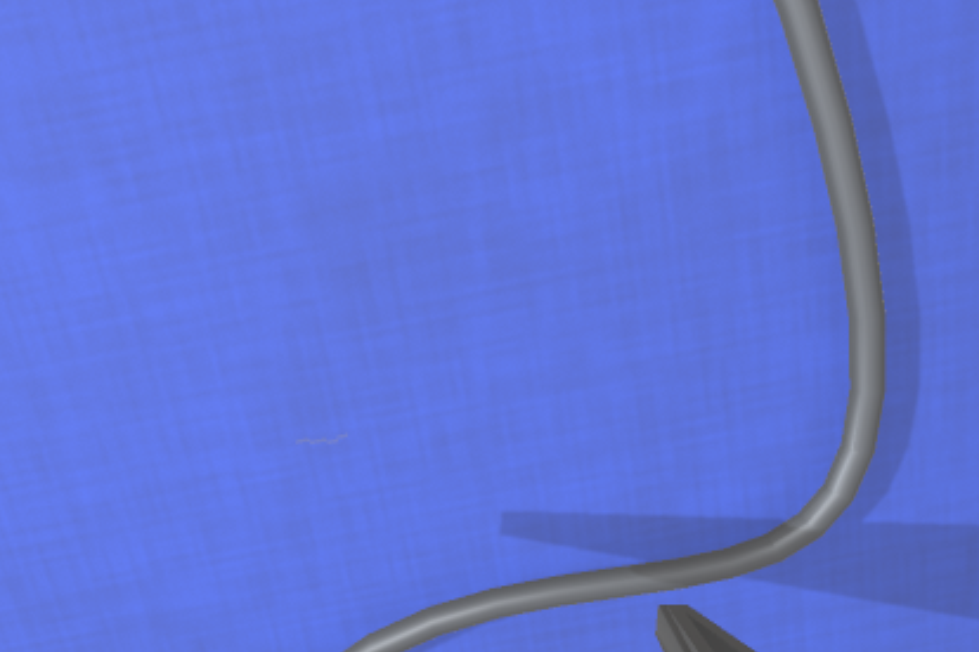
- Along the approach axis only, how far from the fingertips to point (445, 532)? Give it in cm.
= 4.9
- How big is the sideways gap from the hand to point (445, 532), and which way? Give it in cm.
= right 2.0
